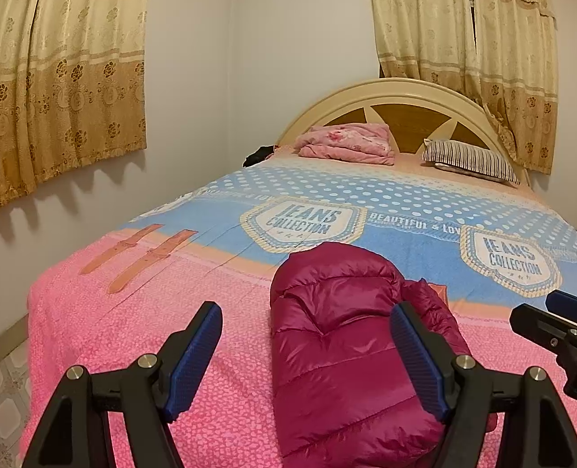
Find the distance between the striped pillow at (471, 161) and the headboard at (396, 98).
Taking depth into account, the striped pillow at (471, 161) and the headboard at (396, 98) are 66.9 centimetres apart.
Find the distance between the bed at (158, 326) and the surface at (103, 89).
Taking depth into account, the bed at (158, 326) and the surface at (103, 89) are 133.3 centimetres apart.
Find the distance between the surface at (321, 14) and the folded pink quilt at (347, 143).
Taking depth into account, the surface at (321, 14) and the folded pink quilt at (347, 143) are 113.8 centimetres apart.
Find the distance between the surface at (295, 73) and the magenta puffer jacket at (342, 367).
Taking depth into account, the surface at (295, 73) and the magenta puffer jacket at (342, 367) are 209.0 centimetres apart.
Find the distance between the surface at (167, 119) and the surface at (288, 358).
Taking depth into account, the surface at (167, 119) and the surface at (288, 358) are 177.5 centimetres apart.
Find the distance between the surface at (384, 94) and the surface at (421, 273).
Taking depth into account, the surface at (384, 94) and the surface at (421, 273) are 155.9 centimetres apart.
